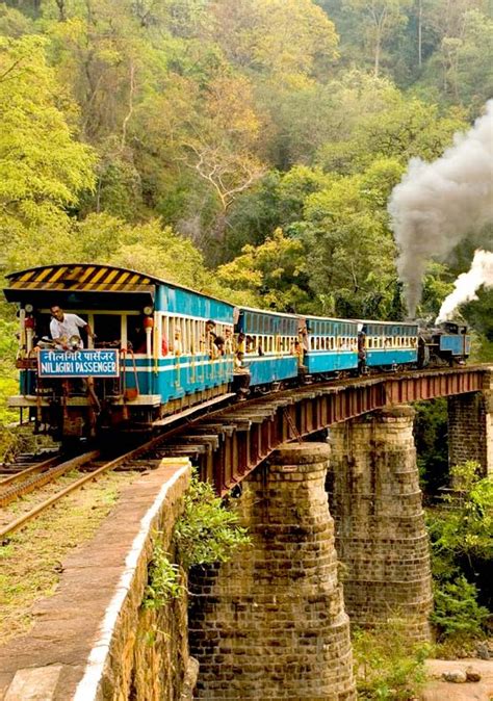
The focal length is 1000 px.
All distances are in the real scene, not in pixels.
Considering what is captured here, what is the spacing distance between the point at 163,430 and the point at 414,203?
33.6 meters

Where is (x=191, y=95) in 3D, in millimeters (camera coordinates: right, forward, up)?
(-3854, 70250, 18020)

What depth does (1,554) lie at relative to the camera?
7348mm

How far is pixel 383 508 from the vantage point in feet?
99.5

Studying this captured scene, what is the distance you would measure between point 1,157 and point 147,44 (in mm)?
46508

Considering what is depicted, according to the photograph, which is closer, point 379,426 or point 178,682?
point 178,682

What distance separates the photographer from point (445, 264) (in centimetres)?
5888

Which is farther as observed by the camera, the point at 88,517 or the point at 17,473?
the point at 17,473

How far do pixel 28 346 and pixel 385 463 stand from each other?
735 inches

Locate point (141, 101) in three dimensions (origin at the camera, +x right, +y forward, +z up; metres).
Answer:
(-7.41, 70.56, 17.66)

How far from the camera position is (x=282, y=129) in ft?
250

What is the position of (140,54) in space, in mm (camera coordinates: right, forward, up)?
(-7603, 71688, 21310)

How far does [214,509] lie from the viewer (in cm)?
1101

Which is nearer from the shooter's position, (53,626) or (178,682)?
(53,626)

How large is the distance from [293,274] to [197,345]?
3958cm

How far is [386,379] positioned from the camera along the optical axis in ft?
101

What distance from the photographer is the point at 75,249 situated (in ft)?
122

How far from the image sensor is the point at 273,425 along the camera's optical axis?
2006 cm

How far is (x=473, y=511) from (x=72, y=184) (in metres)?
20.3

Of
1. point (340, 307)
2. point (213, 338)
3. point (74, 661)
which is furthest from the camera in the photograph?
point (340, 307)

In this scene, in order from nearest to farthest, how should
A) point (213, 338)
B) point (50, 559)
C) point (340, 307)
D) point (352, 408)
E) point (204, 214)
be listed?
point (50, 559) < point (213, 338) < point (352, 408) < point (340, 307) < point (204, 214)

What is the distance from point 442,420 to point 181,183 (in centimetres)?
2761

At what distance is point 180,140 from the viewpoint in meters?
66.8
